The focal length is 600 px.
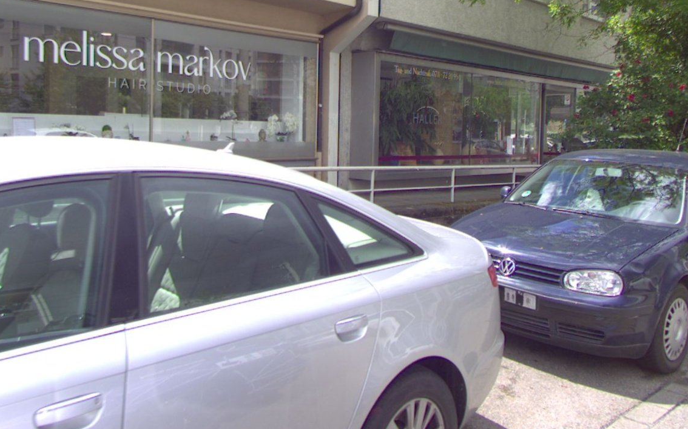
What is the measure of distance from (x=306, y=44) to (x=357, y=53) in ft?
4.93

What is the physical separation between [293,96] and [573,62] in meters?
9.27

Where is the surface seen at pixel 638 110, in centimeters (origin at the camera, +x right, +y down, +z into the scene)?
(506, -177, 1101)

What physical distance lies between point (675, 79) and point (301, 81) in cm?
661

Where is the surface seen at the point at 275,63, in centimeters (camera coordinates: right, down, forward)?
(-133, -280, 1139)

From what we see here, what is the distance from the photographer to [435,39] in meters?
12.1

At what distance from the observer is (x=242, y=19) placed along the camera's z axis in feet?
31.2

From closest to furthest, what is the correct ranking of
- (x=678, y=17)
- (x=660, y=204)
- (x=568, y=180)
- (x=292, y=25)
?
(x=660, y=204) < (x=568, y=180) < (x=292, y=25) < (x=678, y=17)

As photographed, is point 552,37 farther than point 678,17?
Yes

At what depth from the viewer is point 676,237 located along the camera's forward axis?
452 centimetres

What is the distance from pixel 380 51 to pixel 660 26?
5882mm

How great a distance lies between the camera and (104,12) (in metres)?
7.54

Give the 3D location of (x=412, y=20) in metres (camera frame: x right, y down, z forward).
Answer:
(1.26, -3.50, 11.22)

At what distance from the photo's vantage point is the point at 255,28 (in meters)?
9.16

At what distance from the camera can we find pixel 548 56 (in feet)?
50.9

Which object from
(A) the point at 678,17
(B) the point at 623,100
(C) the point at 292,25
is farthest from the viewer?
(A) the point at 678,17

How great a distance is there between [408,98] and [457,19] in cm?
182

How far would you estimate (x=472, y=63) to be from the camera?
13.3 meters

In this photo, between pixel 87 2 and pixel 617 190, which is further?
pixel 87 2

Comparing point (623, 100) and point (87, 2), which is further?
point (623, 100)

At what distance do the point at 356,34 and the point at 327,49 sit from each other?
1.87 ft

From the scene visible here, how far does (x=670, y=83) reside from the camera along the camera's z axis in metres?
11.2

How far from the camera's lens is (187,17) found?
8.23 m
